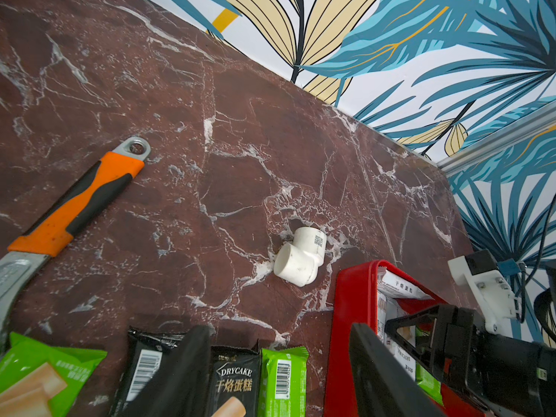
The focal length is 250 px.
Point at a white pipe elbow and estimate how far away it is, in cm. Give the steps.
Location: (300, 256)
Opposite edges: (289, 281), (315, 228)
Size in the image = sqrt((315 - 289)^2 + (281 - 228)^2) = 59 px
True size ≈ 6.1 cm
Distance = focal length * true size / size in the image = 250 * 6.1 / 59 = 25.8 cm
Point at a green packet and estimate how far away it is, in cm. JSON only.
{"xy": [283, 391], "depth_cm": 21.4}
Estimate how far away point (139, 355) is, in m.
0.172
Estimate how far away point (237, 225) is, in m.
0.269
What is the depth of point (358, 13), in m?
0.379
